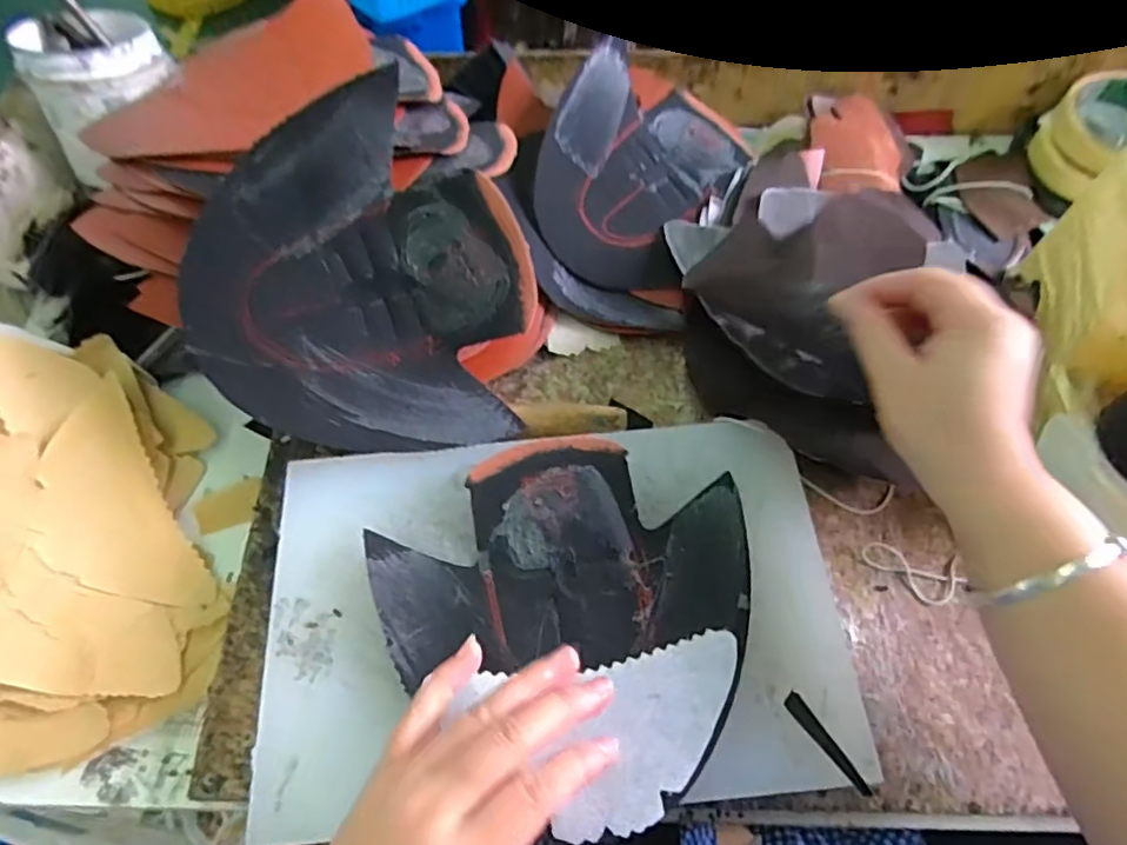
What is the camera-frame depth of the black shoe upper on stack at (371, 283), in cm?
36.7
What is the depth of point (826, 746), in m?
0.316
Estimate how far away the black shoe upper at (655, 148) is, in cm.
49.8
